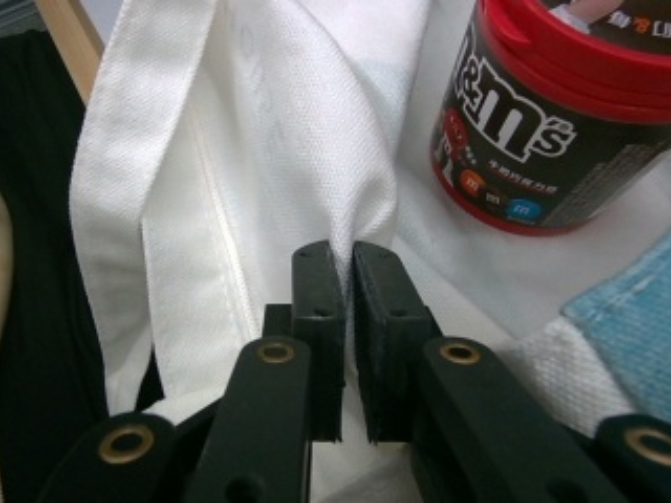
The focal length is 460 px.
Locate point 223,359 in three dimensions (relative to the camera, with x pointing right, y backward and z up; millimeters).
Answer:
(-28, -111, -27)

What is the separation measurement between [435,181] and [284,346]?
4.21 inches

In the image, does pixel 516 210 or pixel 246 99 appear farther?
pixel 516 210

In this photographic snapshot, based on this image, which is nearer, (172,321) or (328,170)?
(328,170)

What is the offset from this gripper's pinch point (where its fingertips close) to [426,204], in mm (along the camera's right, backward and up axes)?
(30, -44, 22)

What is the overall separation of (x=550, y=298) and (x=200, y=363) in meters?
0.106

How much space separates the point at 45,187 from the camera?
0.267 m

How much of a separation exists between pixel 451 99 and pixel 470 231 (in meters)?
0.043

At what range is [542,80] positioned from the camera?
0.103 m

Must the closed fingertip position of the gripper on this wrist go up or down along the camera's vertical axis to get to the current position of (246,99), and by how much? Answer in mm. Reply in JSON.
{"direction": "up", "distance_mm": 48}

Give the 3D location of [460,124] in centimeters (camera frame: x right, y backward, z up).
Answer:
(3.6, -13.6, 3.7)

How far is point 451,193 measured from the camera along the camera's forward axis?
0.516 feet

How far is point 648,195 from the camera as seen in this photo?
0.524ft

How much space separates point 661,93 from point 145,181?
0.419 ft

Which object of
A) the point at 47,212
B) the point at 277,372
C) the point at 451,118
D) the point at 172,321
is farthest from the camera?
the point at 47,212

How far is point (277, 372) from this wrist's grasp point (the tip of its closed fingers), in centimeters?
5.0

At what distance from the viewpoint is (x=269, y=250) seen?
12.1 centimetres

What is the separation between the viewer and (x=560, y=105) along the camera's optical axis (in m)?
0.105

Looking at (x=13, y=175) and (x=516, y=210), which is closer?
(x=516, y=210)

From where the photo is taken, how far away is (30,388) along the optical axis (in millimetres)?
205

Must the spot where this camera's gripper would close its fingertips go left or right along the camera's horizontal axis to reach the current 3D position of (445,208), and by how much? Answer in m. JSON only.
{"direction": "right", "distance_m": 0.036}

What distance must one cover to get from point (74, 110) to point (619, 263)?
0.326 m

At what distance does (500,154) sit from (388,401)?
0.081 m

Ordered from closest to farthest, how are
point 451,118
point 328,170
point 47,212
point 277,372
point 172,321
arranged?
point 277,372 → point 328,170 → point 172,321 → point 451,118 → point 47,212

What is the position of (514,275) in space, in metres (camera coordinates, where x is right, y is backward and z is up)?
(0.057, -0.149, -0.008)

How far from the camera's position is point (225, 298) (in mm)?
124

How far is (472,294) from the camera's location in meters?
0.139
